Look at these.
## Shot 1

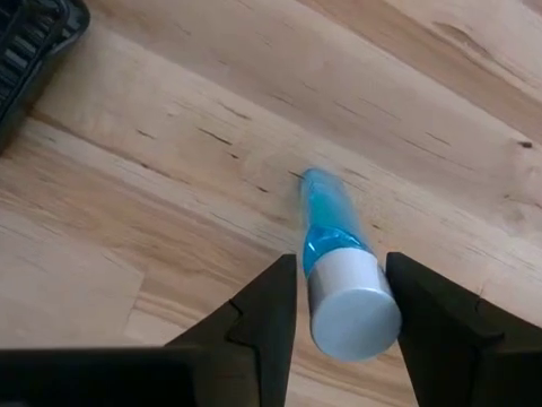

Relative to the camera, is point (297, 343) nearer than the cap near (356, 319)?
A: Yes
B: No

B

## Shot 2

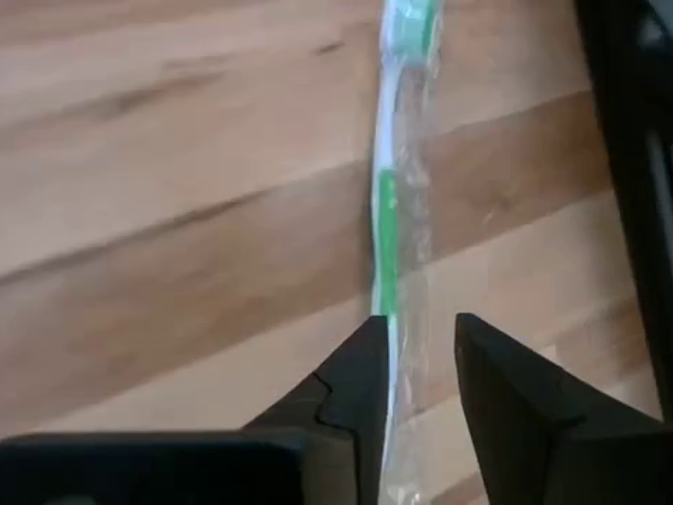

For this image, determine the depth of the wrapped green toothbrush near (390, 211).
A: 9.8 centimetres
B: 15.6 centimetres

B

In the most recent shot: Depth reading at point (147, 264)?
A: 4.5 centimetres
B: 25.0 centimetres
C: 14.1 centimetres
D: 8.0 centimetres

C

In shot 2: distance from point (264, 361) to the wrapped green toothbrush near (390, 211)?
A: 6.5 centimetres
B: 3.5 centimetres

A

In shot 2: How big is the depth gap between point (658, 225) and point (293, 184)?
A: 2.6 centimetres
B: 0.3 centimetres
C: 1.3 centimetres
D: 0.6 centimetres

A

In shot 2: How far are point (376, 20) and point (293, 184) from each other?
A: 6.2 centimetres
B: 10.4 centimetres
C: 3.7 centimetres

A

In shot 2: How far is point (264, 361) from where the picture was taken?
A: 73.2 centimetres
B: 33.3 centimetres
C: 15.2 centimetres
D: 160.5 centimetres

C

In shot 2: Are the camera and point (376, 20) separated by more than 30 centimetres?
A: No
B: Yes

A

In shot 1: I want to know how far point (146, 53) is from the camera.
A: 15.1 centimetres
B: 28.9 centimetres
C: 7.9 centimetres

A

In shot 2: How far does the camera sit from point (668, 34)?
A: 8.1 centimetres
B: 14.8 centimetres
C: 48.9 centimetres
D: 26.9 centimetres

B

